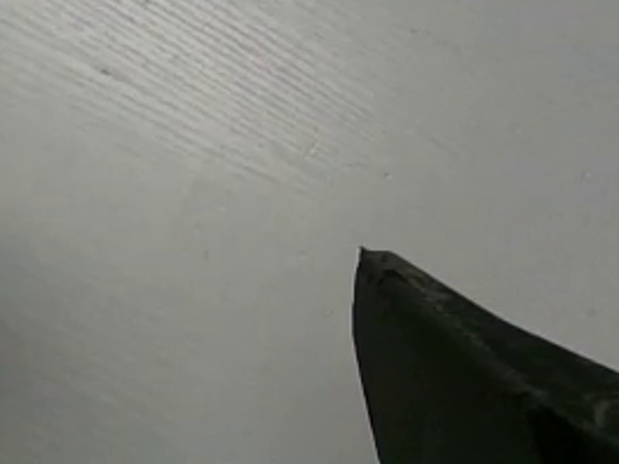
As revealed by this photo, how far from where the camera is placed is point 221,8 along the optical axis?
32.5cm

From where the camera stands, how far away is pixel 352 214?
35.1 centimetres

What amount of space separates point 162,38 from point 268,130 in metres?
0.051

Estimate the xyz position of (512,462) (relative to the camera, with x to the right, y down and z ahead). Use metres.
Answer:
(0.019, 0.022, 0.095)

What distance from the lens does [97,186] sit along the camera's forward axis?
31.7 cm

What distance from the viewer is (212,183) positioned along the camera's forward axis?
331mm

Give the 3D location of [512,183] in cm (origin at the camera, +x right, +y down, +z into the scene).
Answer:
(7.6, -1.9, 37.3)

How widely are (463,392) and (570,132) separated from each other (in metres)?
0.290

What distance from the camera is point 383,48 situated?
0.348 metres

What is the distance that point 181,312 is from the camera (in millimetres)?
333

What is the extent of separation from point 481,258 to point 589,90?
78 millimetres

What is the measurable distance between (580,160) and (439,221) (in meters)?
0.063

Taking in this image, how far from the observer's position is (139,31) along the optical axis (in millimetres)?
316

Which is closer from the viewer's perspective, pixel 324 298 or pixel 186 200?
pixel 186 200

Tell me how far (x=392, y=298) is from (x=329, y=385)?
0.229 meters

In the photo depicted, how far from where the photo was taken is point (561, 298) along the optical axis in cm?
38.6

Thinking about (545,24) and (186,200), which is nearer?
(186,200)

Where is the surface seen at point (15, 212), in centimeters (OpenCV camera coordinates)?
(-10.1, -0.7, 30.8)

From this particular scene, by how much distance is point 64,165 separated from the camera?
1.023 ft

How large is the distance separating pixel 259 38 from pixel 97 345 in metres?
0.124
